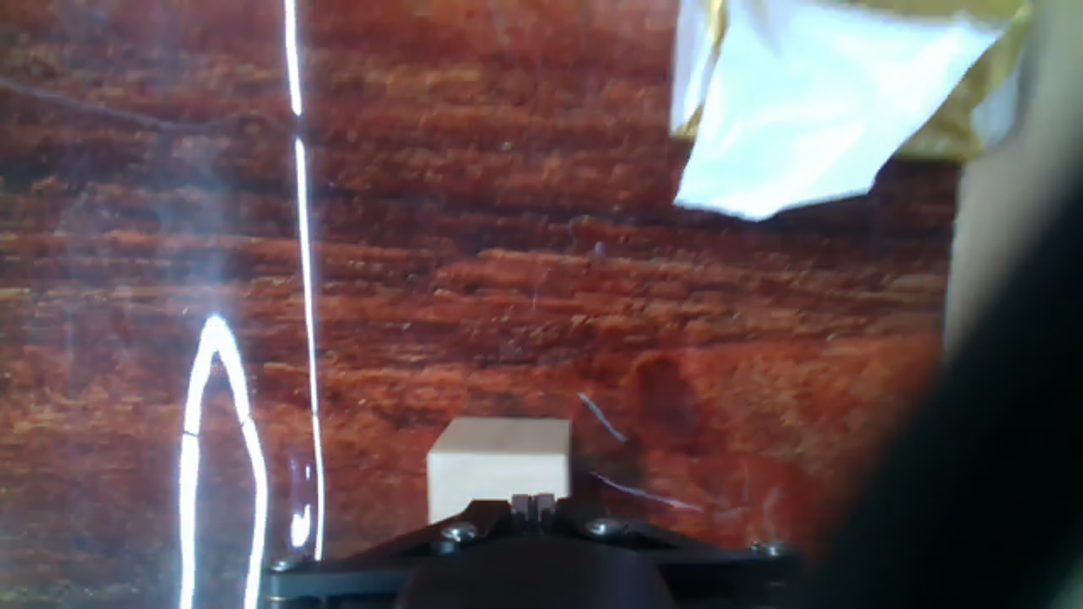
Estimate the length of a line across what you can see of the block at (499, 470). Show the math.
Physical size ≈ 5.8 cm
Edges: (428, 470), (569, 470)
Size in the image = 569 - 428 = 141 px
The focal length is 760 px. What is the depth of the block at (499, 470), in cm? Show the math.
Depth = focal length × physical size / size in the image = 760 × 5.8 / 141 = 31.3 cm
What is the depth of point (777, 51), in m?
0.307
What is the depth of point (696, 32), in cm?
31.2
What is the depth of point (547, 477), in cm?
31.0
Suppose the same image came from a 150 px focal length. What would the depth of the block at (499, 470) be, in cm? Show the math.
Depth = focal length × physical size / size in the image = 150 × 5.8 / 141 = 6.2 cm
